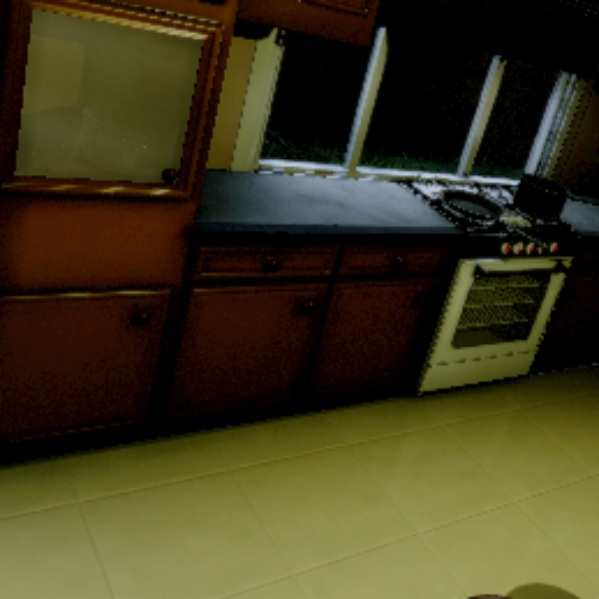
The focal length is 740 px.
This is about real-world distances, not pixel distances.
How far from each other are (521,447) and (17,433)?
6.54 feet

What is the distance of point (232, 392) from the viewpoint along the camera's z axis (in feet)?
9.54

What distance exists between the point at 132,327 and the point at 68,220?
432mm

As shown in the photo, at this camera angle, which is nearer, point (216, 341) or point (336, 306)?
point (216, 341)

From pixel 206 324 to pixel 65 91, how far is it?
90cm

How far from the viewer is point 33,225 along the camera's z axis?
226 centimetres

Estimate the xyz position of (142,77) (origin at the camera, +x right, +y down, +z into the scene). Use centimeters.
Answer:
(-53, -78, 268)

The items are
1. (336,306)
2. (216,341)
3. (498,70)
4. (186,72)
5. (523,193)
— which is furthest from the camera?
(498,70)

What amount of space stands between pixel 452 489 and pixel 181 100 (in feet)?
5.79

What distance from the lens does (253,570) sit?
2.42m

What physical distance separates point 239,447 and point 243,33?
5.21 ft

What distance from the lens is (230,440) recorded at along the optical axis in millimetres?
2945

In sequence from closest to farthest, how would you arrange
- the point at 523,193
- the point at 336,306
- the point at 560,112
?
1. the point at 336,306
2. the point at 523,193
3. the point at 560,112

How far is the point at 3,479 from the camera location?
258 centimetres

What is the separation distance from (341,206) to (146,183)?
2.86 ft

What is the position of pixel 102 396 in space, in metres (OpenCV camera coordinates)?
(-0.62, 0.31, 2.65)

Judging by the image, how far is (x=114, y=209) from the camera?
234cm

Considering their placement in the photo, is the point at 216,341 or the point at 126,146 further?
the point at 216,341

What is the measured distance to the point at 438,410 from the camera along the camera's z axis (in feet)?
11.1

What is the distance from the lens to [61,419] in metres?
2.63

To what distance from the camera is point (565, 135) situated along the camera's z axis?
13.2ft

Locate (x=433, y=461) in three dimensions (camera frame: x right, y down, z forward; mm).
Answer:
(566, 660, 3057)

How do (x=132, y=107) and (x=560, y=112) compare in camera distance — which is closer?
(x=132, y=107)
